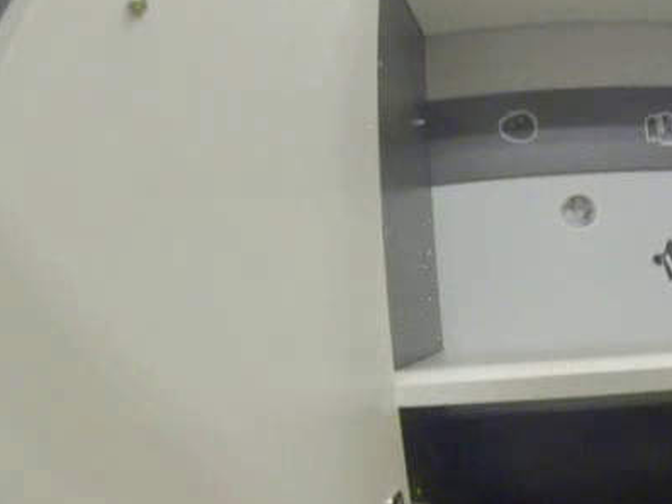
(1) Which object, the spot at pixel <235, 321> or the spot at pixel <308, 34>, has more distance to the camera?
[A] the spot at pixel <235, 321>
[B] the spot at pixel <308, 34>
Solution: [B]
(2) Which object, the spot at pixel <608, 82> or the spot at pixel <177, 117>, has more distance to the camera?
[A] the spot at pixel <177, 117>
[B] the spot at pixel <608, 82>
Solution: [B]
(3) Which object, the spot at pixel <608, 228> or the spot at pixel <229, 319>, has more distance to the camera?
[A] the spot at pixel <229, 319>
[B] the spot at pixel <608, 228>
Solution: [B]
(4) Need depth of the spot at pixel <133, 121> from the camera.
[A] 2.9 in
[B] 5.7 in
Solution: [B]
(5) How far is the spot at pixel <177, 117> to the spot at pixel <133, 121>? I need it in inches.
Solution: 0.9 in
(6) Estimate the true distance between the spot at pixel <235, 321> and the spot at pixel <308, 34>.
[A] 0.7 in
[B] 3.2 in
[C] 1.5 in
[D] 6.9 in
Solution: [D]
